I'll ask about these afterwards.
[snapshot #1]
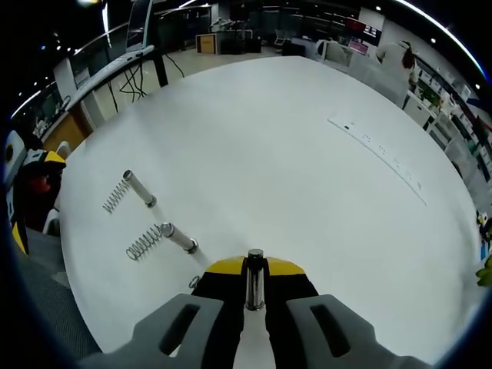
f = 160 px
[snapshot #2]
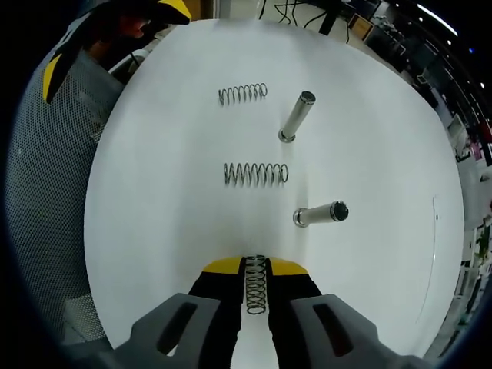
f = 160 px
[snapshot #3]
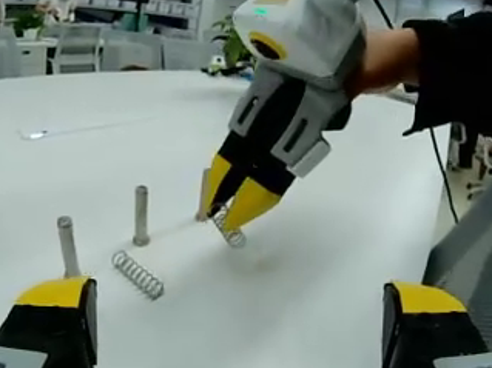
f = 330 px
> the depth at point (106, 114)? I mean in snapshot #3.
About 662 millimetres.
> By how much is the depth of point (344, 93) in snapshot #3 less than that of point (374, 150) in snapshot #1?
42 millimetres.
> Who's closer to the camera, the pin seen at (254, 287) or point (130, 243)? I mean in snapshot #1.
The pin seen at (254, 287).
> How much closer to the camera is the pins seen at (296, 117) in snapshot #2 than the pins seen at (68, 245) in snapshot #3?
97 millimetres.
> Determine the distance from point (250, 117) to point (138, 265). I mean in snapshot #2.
About 184 millimetres.
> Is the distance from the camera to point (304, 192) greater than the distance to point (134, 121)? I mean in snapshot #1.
No.
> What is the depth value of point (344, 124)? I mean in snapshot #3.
About 227 millimetres.
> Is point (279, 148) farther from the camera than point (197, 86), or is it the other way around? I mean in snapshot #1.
Point (197, 86).
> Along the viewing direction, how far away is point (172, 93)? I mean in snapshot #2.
About 157 millimetres.
